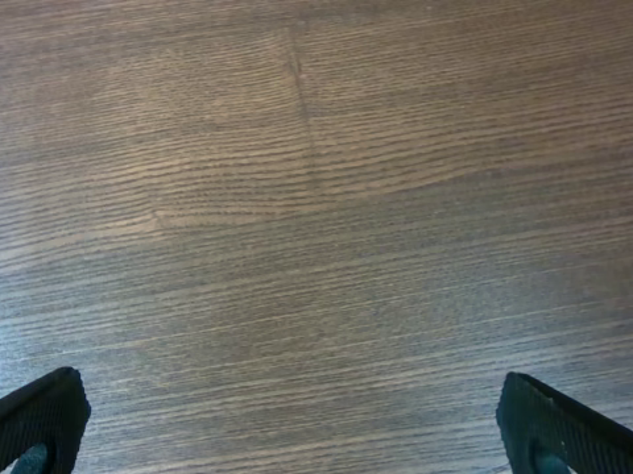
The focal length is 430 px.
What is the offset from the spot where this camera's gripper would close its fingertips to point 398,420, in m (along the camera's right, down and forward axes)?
(0.038, 0.037, 0.074)

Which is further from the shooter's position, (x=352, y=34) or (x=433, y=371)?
(x=352, y=34)

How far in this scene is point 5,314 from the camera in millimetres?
169

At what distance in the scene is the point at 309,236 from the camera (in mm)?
188

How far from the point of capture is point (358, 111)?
0.209 m

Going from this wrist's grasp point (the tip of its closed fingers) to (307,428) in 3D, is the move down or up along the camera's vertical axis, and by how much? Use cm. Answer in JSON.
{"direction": "down", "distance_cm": 4.0}

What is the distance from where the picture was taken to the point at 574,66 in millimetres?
226

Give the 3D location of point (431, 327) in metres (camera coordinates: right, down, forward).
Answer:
(0.047, 0.037, 0.180)

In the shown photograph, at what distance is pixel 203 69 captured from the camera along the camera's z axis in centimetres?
21.0

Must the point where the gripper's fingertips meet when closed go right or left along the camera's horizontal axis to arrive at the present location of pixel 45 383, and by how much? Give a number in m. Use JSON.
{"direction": "left", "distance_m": 0.046}

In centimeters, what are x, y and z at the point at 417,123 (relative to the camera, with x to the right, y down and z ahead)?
(4.8, -5.5, 20.9)

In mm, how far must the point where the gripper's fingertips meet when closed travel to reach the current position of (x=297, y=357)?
79

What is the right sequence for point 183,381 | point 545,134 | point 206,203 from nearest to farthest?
point 183,381, point 206,203, point 545,134

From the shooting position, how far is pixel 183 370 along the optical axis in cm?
16.8

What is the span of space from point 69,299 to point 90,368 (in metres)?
0.030

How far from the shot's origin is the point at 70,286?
0.570 ft

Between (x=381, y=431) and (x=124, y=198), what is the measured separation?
146 millimetres

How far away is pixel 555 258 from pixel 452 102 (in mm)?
88

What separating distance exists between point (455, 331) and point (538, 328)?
3.5 cm

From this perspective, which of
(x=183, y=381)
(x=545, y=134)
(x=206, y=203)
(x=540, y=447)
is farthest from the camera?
(x=545, y=134)

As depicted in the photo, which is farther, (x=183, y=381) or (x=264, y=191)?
(x=264, y=191)

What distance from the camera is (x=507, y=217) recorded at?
0.648ft

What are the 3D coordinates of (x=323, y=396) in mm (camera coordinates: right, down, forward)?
(3, 63, 169)

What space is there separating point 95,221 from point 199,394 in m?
0.088

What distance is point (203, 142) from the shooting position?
0.650ft

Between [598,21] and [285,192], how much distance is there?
0.195 meters
